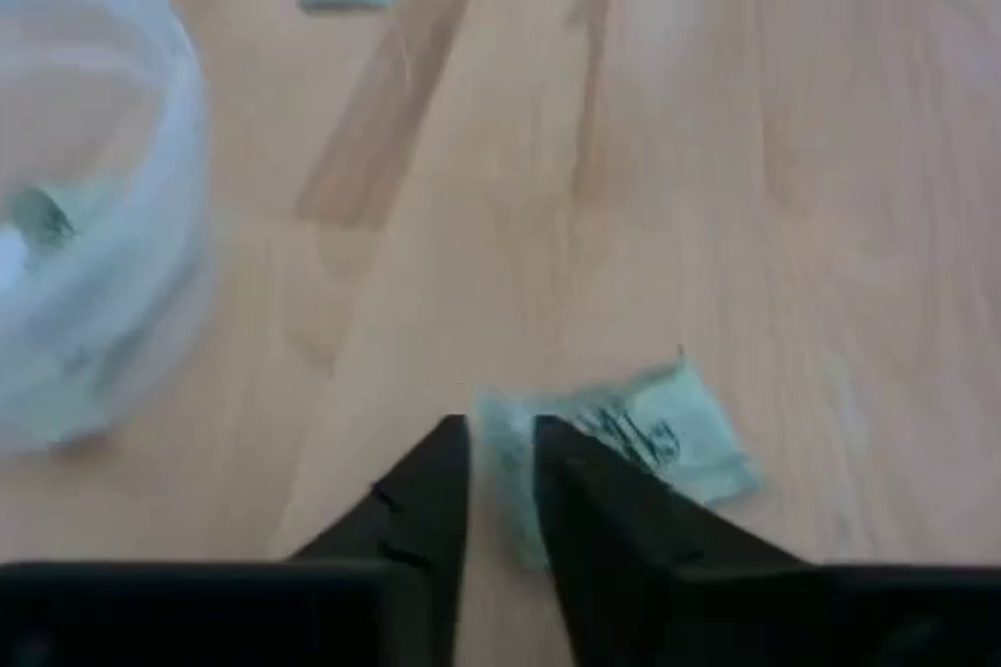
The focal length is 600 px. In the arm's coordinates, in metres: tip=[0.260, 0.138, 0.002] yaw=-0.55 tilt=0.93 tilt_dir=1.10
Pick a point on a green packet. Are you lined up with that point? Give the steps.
Green packet: at (652, 415)
Going straight down, the gripper lands at: (498, 464)
Error right in the image ≈ 0.031 m
Error up in the image ≈ 0.009 m
Image right, in the arm's axes = (cos(yaw), sin(yaw)) = (cos(-0.55), sin(-0.55)) = (0.853, -0.523)
Image up, in the arm's axes = (-sin(yaw), cos(yaw)) = (0.523, 0.853)
Move = error right × image right + error up × image up = 0.031 × (0.853, -0.523) + 0.009 × (0.523, 0.853) = (0.031, -0.009) m
Target = tip + move = (0.260, 0.138) + (0.031, -0.009) = (0.291, 0.129) m
Distance to move = √(0.031² + (-0.009)²) = 0.032 m
Lined up (within 0.02 m)? 0.032 ≥ 0.02, so no
